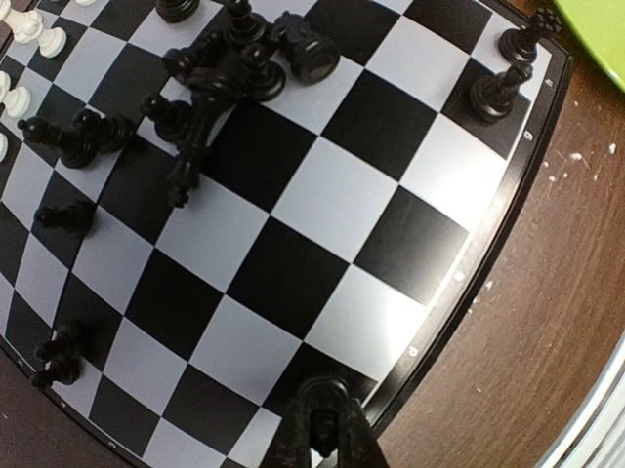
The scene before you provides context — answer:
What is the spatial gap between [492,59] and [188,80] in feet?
0.377

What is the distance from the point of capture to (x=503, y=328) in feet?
0.416

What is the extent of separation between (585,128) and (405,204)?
117 millimetres

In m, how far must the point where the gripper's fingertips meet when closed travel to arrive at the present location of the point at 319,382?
0.012

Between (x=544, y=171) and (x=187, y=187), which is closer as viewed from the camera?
(x=187, y=187)

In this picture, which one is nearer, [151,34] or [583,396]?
[151,34]

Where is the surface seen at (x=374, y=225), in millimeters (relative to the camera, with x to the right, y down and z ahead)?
(18, -6, 108)

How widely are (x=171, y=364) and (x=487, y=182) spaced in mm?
136

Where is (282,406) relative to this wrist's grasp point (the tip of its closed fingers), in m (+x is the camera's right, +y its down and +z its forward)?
(-0.015, 0.007, 0.018)

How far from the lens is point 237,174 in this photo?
108 millimetres

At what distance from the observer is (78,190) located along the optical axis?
0.108 m

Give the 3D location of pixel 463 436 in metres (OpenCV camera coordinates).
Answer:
(0.068, 0.092, 0.128)

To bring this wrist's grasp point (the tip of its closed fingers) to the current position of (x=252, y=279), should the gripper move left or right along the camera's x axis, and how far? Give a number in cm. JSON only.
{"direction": "left", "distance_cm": 2.4}

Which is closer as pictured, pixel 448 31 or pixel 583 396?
pixel 448 31

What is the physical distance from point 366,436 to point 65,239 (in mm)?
133

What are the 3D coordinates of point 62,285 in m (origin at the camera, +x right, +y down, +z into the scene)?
(-0.110, 0.018, 0.110)

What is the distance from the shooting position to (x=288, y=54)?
0.321 ft

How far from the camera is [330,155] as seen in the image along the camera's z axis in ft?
0.353

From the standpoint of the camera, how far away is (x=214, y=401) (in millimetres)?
111

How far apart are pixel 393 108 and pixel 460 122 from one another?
2.6 centimetres

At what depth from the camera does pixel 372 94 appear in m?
0.107

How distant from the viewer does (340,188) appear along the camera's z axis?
10.8 cm

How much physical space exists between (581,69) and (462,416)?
0.624 feet

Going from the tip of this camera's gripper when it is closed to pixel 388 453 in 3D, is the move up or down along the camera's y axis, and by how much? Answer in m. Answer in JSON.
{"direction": "down", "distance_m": 0.044}

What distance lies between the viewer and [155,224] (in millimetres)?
109
